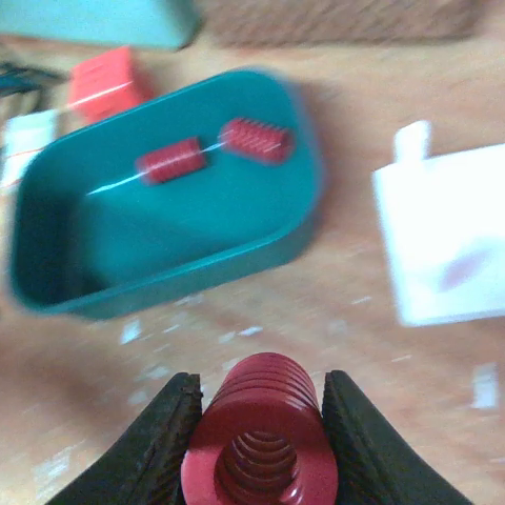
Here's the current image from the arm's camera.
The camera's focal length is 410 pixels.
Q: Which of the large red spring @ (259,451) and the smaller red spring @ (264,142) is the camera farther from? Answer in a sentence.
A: Of the large red spring @ (259,451) and the smaller red spring @ (264,142), the one with the larger depth is the smaller red spring.
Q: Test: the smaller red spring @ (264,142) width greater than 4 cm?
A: no
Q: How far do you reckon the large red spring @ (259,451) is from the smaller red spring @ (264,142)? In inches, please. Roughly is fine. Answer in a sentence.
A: The real-world distance between the large red spring @ (259,451) and the smaller red spring @ (264,142) is approximately 11 in.
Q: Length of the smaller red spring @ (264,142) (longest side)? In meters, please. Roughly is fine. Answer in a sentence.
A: Lengthwise, the smaller red spring @ (264,142) comes in at around 0.06 m.
